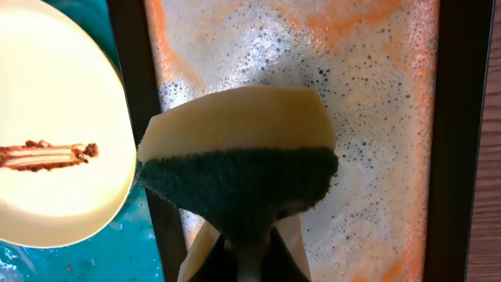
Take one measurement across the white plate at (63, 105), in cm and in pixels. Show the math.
Real span ≈ 17.7 cm
Opposite edges: (68, 18), (68, 244)
Span in pixels = 244 − 18 = 226 px
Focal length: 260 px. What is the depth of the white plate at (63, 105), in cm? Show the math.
Depth = focal length × real span / span in pixels = 260 × 17.7 / 226 = 20.4 cm
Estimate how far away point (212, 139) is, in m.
0.070
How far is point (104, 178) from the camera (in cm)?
20.2
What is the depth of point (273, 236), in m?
0.075
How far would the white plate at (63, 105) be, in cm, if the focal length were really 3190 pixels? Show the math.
Depth = focal length × real span / span in pixels = 3190 × 17.7 / 226 = 249.8 cm
